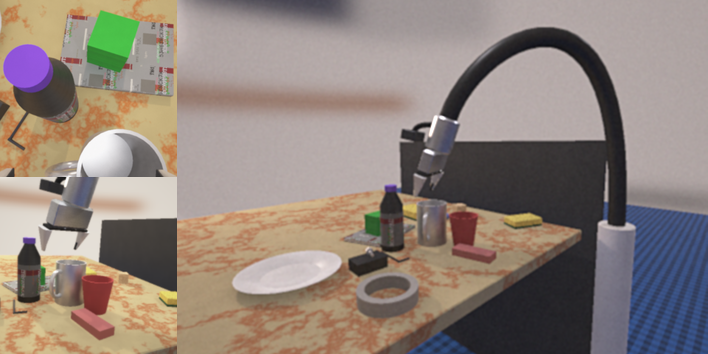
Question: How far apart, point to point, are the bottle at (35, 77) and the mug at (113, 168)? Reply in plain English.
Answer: About 187 millimetres apart.

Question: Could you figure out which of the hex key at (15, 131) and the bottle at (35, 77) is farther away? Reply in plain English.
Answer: The hex key, it's more distant.

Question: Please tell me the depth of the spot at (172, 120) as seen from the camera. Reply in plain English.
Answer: 259 millimetres or so.

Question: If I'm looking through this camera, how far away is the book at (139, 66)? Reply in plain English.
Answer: I'd estimate 270 millimetres.

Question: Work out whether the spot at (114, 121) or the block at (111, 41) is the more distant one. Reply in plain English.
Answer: It's the spot at (114, 121).

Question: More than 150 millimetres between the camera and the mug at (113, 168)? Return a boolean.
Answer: True

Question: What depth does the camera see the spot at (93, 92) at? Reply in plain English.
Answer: About 267 millimetres from the camera.

